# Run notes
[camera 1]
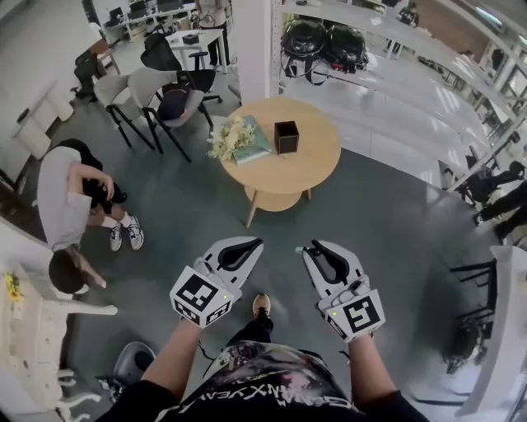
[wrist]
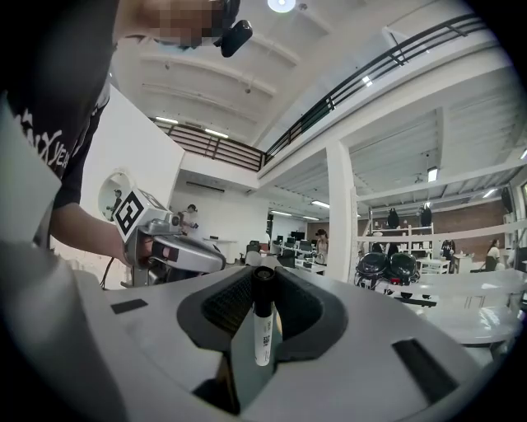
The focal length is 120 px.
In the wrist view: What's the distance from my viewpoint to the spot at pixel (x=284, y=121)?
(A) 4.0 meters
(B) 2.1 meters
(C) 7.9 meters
(A)
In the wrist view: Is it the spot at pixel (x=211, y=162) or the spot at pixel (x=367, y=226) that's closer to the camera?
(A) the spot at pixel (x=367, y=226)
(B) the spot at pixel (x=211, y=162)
(A)
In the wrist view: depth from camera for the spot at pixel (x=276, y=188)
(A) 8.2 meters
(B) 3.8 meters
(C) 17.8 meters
(B)
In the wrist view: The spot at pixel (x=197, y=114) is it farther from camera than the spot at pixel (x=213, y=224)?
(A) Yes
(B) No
(A)
